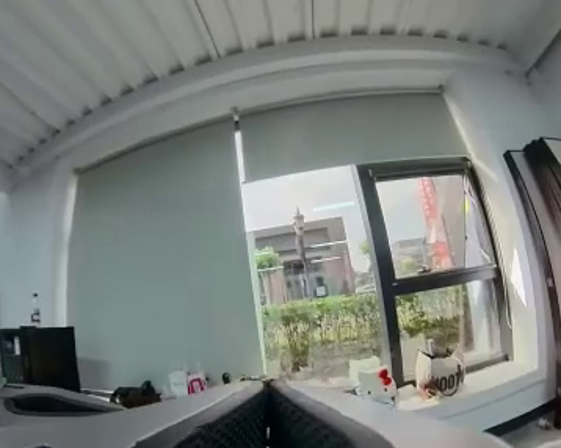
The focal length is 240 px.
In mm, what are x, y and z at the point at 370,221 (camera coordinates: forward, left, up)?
(1636, -637, 26)

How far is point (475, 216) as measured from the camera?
1.612 metres

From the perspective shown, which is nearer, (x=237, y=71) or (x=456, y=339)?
(x=456, y=339)

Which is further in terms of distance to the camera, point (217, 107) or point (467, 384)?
point (217, 107)

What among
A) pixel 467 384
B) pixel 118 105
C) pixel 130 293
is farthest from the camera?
pixel 118 105

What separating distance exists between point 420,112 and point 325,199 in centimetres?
116.1

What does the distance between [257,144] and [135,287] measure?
1.494m

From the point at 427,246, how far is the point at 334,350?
1011mm

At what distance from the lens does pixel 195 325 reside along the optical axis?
1512 millimetres

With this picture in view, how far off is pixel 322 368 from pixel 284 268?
30.07 inches

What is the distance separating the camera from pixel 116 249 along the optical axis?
1758 mm

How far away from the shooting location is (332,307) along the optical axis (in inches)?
61.03

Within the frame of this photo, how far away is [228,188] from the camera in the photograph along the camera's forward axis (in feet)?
5.853

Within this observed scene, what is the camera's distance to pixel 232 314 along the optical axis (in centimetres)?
151.1

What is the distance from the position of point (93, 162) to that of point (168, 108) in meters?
1.034

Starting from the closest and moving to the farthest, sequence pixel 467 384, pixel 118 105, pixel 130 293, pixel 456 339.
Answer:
pixel 467 384, pixel 456 339, pixel 130 293, pixel 118 105

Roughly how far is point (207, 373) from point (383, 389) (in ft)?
3.902

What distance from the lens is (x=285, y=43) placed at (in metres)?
1.775

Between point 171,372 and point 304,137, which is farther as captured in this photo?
point 304,137

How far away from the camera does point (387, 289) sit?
1488mm

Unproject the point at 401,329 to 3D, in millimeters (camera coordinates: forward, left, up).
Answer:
(1447, -858, -712)

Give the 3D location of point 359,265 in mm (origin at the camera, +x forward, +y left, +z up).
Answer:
(1607, -559, -283)

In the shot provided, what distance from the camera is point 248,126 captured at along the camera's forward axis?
1925 millimetres
